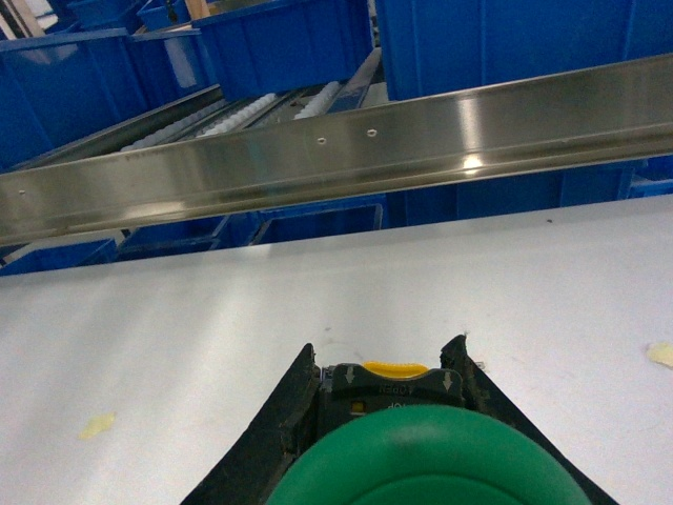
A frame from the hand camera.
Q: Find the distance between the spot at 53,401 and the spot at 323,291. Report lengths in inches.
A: 12.6 inches.
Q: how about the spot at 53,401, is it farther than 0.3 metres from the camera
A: Yes.
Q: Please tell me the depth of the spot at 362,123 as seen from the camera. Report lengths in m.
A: 0.450 metres.
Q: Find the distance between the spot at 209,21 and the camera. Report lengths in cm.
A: 85.7 centimetres.
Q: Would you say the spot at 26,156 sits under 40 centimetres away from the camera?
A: No.
